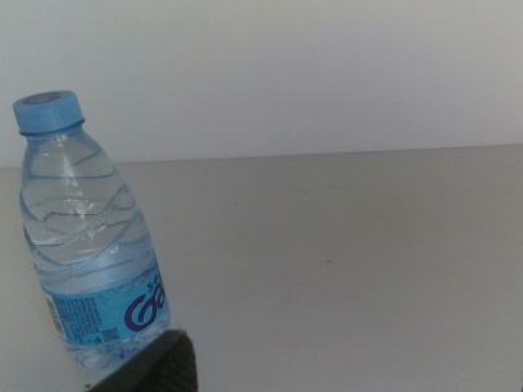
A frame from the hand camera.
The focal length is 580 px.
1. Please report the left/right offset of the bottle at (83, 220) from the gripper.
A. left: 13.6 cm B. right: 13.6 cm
A
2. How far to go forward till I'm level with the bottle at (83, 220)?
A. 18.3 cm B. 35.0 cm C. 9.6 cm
A
